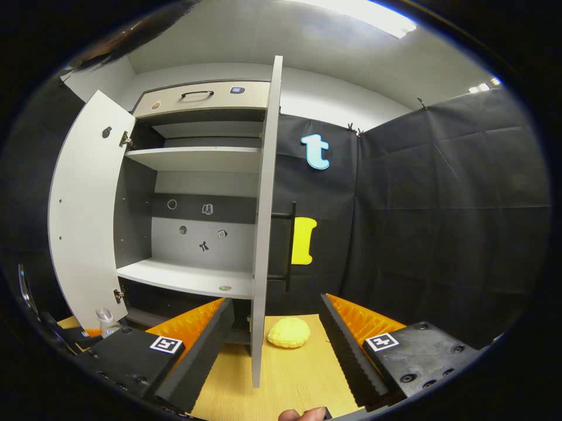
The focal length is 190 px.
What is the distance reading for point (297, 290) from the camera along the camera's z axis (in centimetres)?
110.6

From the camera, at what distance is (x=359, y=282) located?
105.1 cm

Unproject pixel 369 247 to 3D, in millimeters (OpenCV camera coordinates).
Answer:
(545, 254, 1037)

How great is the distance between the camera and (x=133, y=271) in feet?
1.52

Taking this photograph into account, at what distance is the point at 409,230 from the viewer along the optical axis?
2.582 ft

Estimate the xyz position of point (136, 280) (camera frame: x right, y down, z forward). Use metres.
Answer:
(-0.457, 0.250, 0.423)

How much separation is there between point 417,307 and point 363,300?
0.41 meters

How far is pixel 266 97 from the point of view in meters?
0.50

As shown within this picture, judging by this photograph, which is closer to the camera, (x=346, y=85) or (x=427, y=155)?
(x=427, y=155)

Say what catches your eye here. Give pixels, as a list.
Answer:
- black bar handle [290,245]
- wooden table [301,373]

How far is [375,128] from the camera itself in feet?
3.57

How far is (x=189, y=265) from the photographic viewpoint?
2.263 feet

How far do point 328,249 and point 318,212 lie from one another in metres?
0.29

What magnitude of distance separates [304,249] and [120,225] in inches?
38.71

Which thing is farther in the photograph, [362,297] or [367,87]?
[367,87]

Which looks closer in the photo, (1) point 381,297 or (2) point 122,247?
(2) point 122,247

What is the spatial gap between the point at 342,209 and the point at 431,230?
0.62 meters

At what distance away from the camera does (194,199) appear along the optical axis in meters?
0.75
